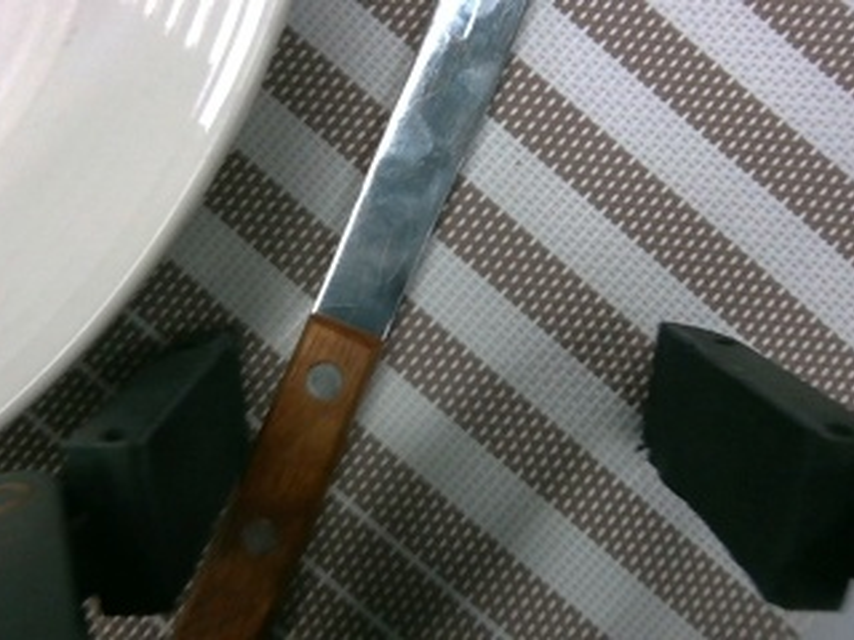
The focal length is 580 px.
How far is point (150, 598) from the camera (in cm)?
6.6
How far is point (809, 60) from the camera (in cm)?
11.2
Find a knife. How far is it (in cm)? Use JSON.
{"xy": [260, 540], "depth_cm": 11.0}
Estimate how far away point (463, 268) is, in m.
0.113
